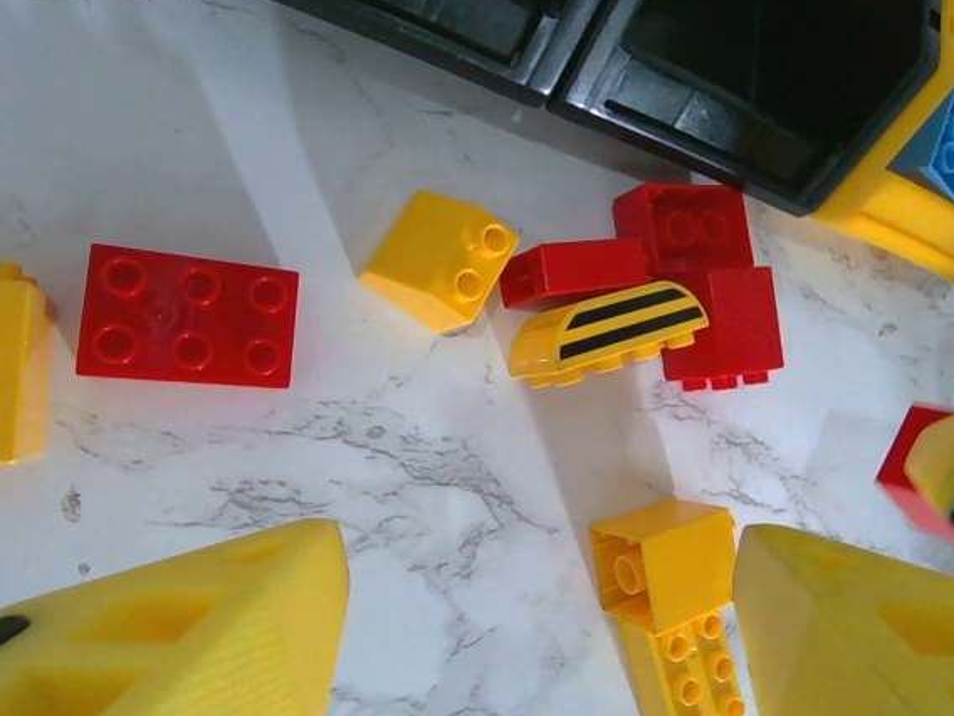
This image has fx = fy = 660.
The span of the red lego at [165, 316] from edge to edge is 3 cm.
